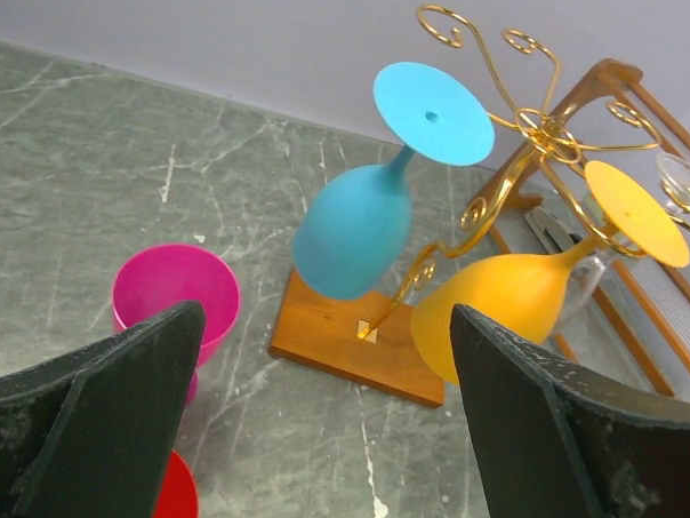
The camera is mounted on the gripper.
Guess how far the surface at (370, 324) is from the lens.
53.4 centimeters
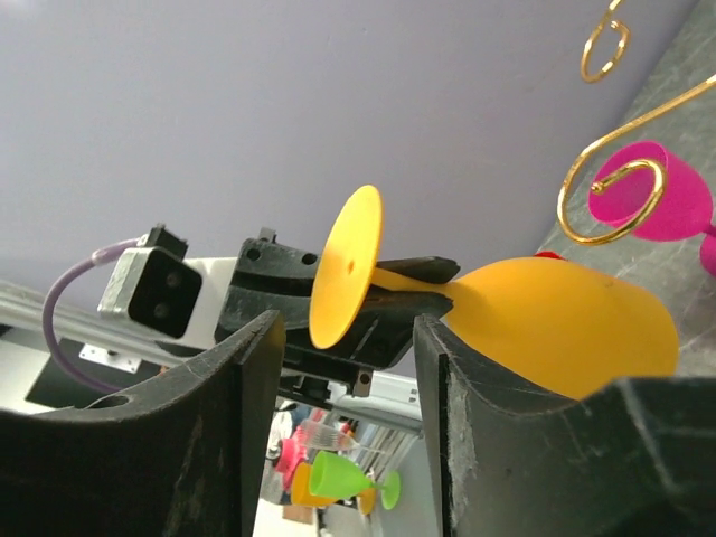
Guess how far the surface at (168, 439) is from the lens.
6.1 centimeters
